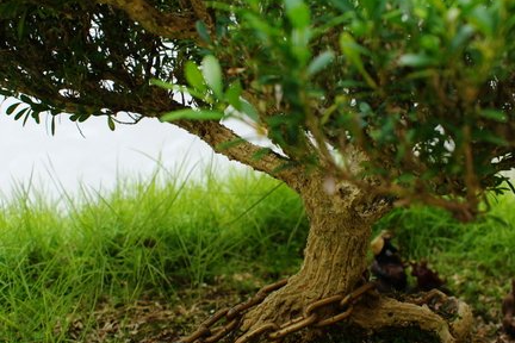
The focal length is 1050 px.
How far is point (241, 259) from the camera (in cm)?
76.8
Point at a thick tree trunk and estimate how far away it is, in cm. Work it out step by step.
Position in the image: (324, 253)
Opposite edges: (278, 324), (360, 193)
Span in the image = √((360 − 278)² + (324 − 193)²) = 155 px
Real span ≈ 8.6 cm
Depth = focal length × real span / span in the image = 1050 × 8.6 / 155 = 58.3 cm
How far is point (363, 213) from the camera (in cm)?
56.6
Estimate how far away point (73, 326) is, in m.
0.670
